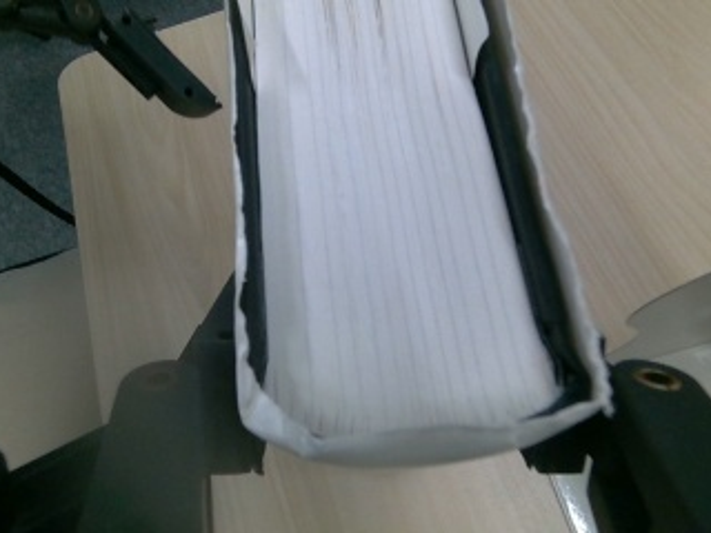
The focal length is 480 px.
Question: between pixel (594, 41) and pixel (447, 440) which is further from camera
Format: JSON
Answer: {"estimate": "pixel (594, 41)"}

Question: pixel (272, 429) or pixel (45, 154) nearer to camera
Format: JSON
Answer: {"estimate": "pixel (272, 429)"}

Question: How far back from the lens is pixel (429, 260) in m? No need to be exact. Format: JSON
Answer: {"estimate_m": 0.08}

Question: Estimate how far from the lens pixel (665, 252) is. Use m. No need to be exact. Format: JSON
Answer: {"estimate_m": 0.28}

